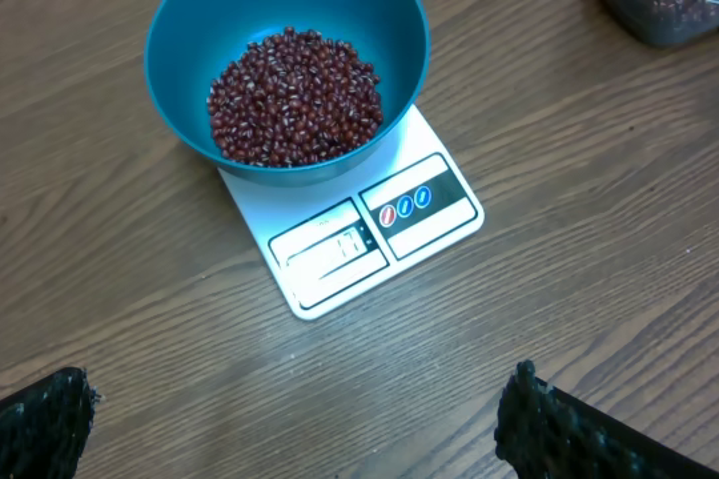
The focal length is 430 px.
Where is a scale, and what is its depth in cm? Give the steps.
Pixel: (344, 230)
Edge pixels: (260, 249), (445, 149)
Size in pixels = √((445 - 260)² + (249 - 149)²) = 210 px
Actual size ≈ 15.1 cm
Distance from the camera = focal length × actual size / size in pixels = 430 × 15.1 / 210 = 30.9 cm
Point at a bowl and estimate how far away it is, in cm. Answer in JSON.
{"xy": [204, 31], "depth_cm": 29.8}
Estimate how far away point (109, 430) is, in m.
0.294
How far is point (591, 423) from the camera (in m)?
0.069
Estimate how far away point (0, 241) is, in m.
0.341
